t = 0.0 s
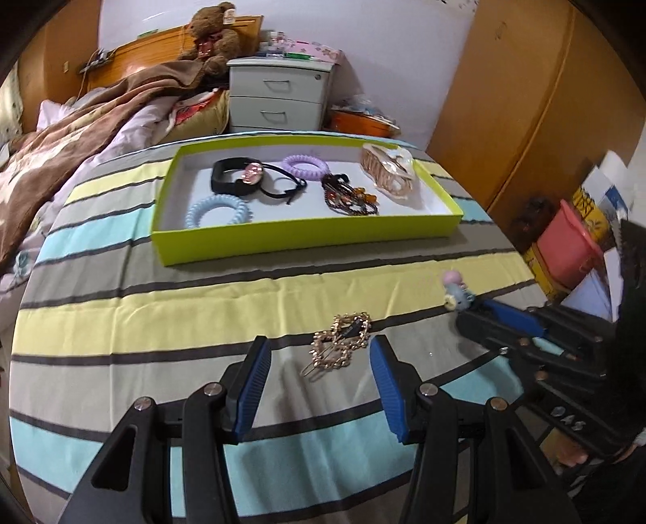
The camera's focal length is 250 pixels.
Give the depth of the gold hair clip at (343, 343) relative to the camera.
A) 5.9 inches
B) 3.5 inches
A
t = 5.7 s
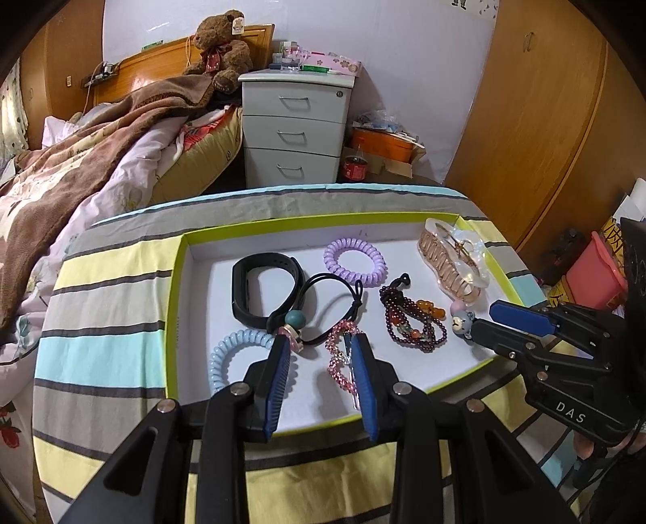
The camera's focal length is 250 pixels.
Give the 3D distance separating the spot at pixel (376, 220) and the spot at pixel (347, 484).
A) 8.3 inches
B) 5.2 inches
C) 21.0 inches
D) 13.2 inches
A
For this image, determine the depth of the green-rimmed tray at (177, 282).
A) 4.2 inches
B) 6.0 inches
B
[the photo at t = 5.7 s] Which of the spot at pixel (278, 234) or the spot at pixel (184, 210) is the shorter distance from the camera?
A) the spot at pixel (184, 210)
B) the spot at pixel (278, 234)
B
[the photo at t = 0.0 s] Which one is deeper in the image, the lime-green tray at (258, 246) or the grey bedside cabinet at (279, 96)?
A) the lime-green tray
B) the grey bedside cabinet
B
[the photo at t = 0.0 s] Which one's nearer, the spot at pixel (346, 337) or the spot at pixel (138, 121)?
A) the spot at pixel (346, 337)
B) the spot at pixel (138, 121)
A
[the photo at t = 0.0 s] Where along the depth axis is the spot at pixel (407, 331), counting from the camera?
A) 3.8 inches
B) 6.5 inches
B
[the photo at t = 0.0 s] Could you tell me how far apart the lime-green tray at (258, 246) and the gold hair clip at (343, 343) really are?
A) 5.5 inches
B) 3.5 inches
B
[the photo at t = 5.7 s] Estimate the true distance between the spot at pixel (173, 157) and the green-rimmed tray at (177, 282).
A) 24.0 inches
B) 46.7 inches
A
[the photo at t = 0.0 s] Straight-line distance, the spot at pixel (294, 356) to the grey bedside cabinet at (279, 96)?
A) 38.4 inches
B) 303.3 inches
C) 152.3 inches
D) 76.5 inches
A
